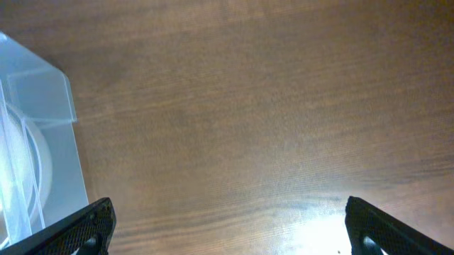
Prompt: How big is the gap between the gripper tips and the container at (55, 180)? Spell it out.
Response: twenty-eight centimetres

